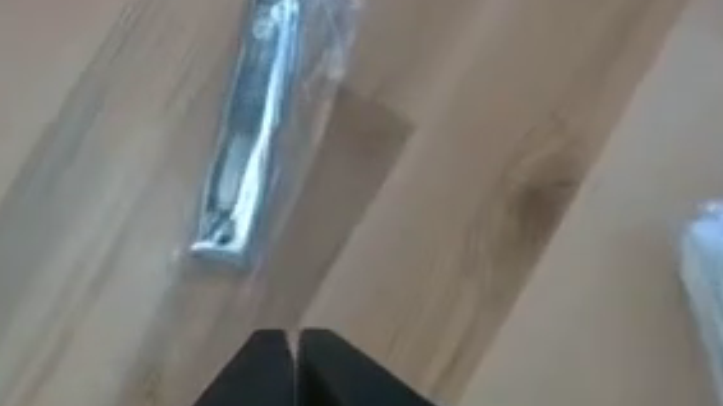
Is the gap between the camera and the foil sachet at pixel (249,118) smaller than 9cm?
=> No.
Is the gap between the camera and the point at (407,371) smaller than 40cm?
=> Yes.
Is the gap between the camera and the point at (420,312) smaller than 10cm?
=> No.
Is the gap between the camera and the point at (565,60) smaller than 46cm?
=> Yes.
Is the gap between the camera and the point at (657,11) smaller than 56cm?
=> Yes.
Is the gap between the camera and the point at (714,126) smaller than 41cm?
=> Yes.
